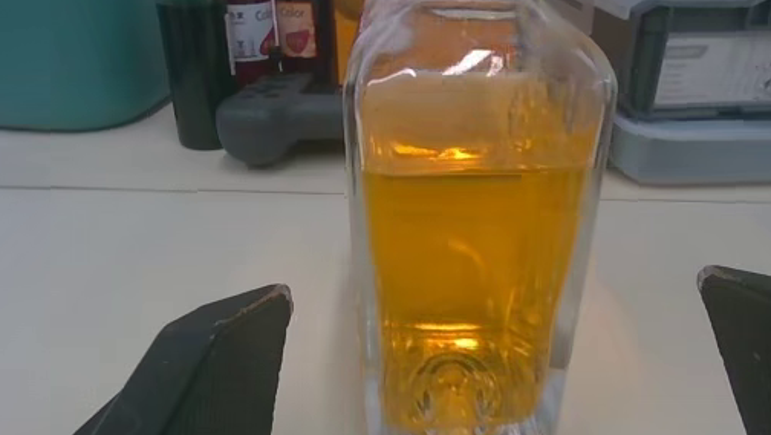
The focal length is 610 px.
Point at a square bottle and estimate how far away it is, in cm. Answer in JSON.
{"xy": [473, 225], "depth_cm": 12.8}
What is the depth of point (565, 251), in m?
0.132
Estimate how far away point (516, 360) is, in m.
0.147
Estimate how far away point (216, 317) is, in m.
0.078
